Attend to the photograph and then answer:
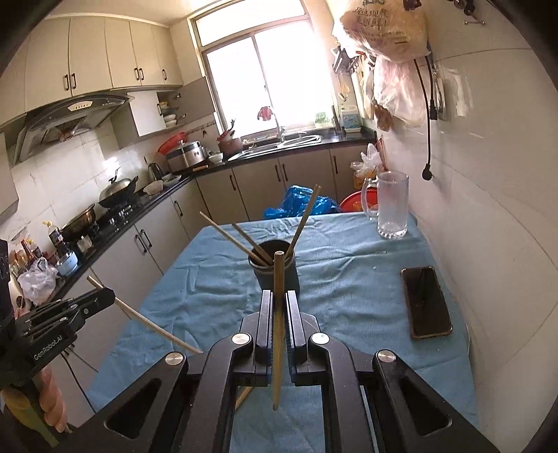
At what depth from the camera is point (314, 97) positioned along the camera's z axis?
1.627 m

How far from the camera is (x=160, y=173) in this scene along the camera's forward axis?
1.710 m

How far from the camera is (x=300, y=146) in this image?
1391 millimetres

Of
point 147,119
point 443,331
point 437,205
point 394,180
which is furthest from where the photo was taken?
point 147,119

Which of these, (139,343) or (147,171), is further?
(147,171)

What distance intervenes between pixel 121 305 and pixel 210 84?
2.290 m

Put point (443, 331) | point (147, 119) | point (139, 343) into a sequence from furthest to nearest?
point (147, 119) → point (139, 343) → point (443, 331)

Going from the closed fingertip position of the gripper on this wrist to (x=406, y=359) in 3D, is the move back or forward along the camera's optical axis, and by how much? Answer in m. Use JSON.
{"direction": "forward", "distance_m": 0.110}

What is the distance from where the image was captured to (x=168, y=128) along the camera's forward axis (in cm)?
165.6

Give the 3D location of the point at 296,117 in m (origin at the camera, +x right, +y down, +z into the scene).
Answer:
(0.204, -1.164, 1.774)

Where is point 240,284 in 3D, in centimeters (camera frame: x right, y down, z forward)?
(-7.8, 10.0, 47.3)

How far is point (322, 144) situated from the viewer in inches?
51.98

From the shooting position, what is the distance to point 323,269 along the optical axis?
0.453 metres

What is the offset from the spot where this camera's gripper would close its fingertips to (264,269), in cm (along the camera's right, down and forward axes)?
(-1.8, 1.2, 22.1)

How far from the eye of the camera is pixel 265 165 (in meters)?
1.489

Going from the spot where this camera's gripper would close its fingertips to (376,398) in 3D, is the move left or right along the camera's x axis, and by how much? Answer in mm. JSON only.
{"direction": "right", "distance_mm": 34}

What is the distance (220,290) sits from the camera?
0.471m

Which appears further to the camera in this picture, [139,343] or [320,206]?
[320,206]

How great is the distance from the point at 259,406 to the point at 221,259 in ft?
1.319

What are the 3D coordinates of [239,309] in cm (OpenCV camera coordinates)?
(-7.1, 13.8, 41.2)

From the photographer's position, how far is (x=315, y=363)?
0.231 ft

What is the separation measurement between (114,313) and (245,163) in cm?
132.1

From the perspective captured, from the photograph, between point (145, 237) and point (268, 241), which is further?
point (145, 237)

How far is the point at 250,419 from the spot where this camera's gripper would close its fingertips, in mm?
236

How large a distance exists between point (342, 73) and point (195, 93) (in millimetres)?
1415

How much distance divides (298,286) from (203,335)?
0.211 metres

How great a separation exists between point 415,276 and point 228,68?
7.548 feet
